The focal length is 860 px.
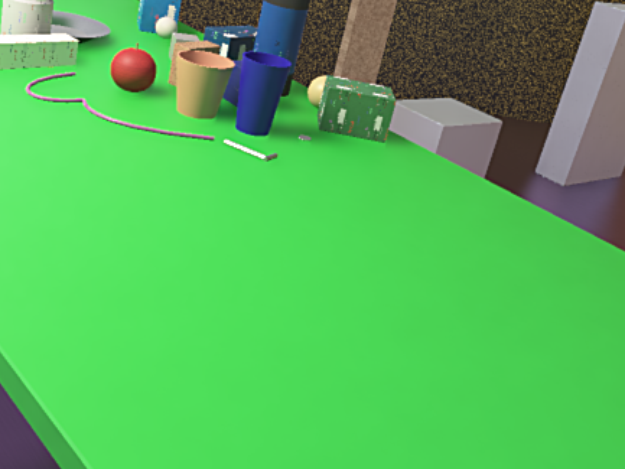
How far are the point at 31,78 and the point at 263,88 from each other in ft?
1.17

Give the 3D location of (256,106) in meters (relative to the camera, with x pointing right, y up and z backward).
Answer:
(-0.081, 0.183, -1.215)

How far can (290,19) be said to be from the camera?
1391 millimetres

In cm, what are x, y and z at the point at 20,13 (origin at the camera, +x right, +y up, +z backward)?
(-45.8, 34.7, -130.6)

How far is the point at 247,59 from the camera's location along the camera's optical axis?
1.19 meters

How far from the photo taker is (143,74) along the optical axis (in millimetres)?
1264

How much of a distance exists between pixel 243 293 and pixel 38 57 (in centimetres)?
68.0

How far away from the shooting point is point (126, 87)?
1272 millimetres

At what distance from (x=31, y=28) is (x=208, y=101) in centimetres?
33.2

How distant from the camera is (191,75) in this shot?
1217 mm

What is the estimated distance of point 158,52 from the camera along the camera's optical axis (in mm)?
1537

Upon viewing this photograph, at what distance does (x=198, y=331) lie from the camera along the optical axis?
0.74 m

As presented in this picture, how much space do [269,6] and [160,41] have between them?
1.040 ft

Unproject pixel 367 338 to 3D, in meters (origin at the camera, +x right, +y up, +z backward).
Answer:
(0.049, -0.095, -0.801)

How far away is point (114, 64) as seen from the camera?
1.26 m

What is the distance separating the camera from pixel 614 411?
78.8cm
